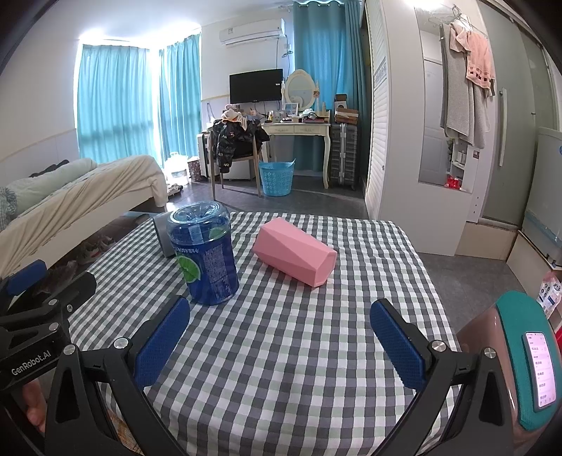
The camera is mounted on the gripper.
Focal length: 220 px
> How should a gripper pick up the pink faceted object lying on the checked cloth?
Grip gently across its sides
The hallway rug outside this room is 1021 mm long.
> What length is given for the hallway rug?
1021 mm
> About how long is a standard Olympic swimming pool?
A standard Olympic swimming pool is 50 metres long.
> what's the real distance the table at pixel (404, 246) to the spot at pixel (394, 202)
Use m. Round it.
I get 0.9 metres.
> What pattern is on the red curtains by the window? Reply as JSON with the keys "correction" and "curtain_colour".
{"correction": "The curtains by the window are not red and look plain.", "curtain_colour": "blue"}
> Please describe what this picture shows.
A black robot gripper with blue pads reaches over a table with a checked cloth holding a few objects, in a room with a bed, a desk and bright blue curtains.
